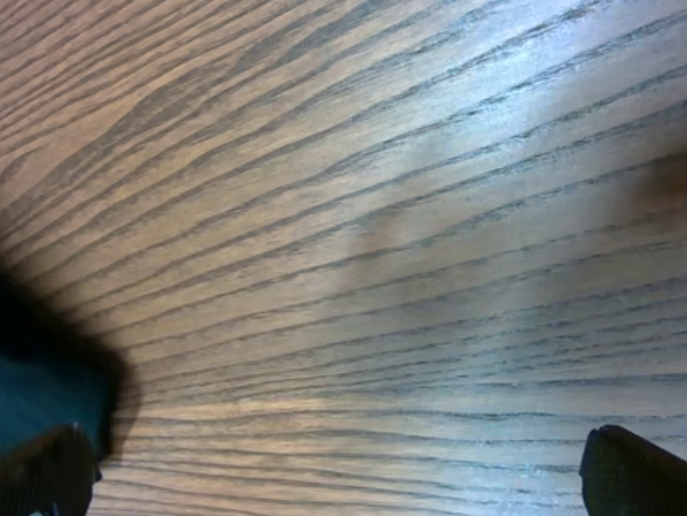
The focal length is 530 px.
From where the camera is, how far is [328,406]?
18.9 centimetres

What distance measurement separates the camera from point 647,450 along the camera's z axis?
7.9 cm

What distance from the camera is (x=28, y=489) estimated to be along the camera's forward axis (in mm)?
75

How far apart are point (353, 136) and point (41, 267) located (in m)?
0.163

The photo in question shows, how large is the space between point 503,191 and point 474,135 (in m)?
0.018

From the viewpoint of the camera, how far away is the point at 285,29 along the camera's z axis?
158 millimetres

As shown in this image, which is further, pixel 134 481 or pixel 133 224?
pixel 134 481

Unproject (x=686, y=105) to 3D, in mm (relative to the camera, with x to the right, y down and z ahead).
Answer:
(81, -36, 124)

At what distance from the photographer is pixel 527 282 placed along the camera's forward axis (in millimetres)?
149

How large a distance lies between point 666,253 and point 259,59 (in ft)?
0.421

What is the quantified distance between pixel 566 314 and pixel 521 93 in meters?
0.062

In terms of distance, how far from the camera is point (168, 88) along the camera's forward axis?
0.591 feet

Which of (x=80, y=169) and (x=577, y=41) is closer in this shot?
(x=577, y=41)

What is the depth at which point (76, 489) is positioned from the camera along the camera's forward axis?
8.9 centimetres

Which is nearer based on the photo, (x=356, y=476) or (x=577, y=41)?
(x=577, y=41)

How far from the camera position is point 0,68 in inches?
8.28

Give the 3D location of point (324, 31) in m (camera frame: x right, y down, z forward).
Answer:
(-0.006, -0.066, 0.153)

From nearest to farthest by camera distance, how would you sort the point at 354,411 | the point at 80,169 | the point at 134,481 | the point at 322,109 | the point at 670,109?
the point at 670,109, the point at 322,109, the point at 354,411, the point at 80,169, the point at 134,481

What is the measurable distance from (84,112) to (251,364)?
115 millimetres

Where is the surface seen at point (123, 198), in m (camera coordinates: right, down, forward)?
(-0.085, -0.023, 0.201)

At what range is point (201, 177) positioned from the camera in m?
0.184

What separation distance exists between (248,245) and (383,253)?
0.050m

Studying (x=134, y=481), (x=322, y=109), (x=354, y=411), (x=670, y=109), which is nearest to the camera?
(x=670, y=109)
